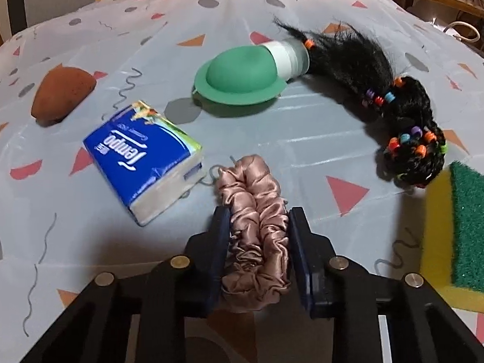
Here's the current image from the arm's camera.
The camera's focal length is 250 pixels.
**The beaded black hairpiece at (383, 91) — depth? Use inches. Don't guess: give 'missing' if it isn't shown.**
It's roughly 6.4 inches from the lens.

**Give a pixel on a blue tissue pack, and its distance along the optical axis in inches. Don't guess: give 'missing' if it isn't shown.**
(143, 157), 4.9 inches

